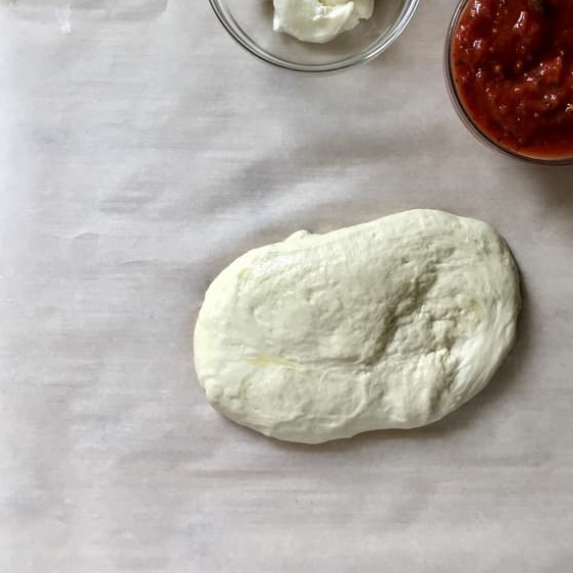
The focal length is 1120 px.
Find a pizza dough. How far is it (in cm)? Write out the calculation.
Location: (357, 325)
Endpoints: (198, 368), (516, 285)
Size in the image = sqrt((516 - 198)**2 + (368 - 285)**2) = 329 px
Physical size ~ 16.2 cm
Distance from the camera = focal length * physical size / size in the image = 1120 * 16.2 / 329 = 55.1 cm
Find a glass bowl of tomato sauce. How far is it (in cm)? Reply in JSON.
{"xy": [555, 54], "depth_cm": 52.1}
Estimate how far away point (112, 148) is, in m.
0.561
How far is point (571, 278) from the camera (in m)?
0.562
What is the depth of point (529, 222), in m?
0.563
